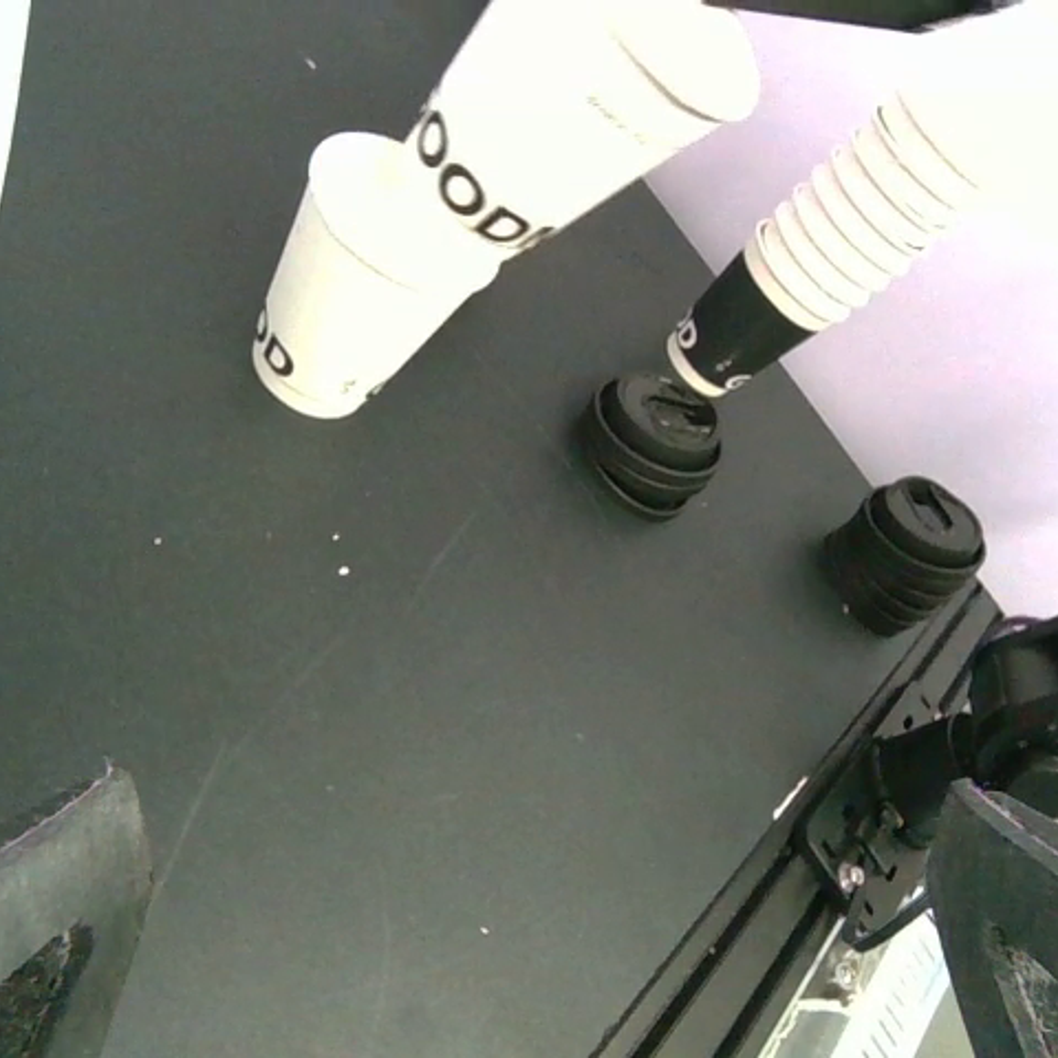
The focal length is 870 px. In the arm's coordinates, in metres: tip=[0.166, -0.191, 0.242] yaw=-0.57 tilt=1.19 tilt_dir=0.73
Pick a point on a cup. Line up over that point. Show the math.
Cup: at (380, 270)
Going straight down, the gripper lands at: (88, 1053)
Gap right in the image ≈ 0.006 m
Gap up in the image ≈ 0.256 m
Image right, in the arm's axes = (cos(yaw), sin(yaw)) = (cos(-0.57), sin(-0.57)) = (0.842, -0.540)
Image up, in the arm's axes = (-sin(yaw), cos(yaw)) = (0.540, 0.842)
Move = gap right · image right + gap up · image up = 0.006 · (0.842, -0.540) + 0.256 · (0.540, 0.842) = (0.143, 0.212) m
Target = tip + move = (0.166, -0.191) + (0.143, 0.212) = (0.309, 0.021) m
Length of the move = √(0.143² + 0.212²) = 0.256 m
Already lined up (within 0.02 m)? 0.256 ≥ 0.02, so no
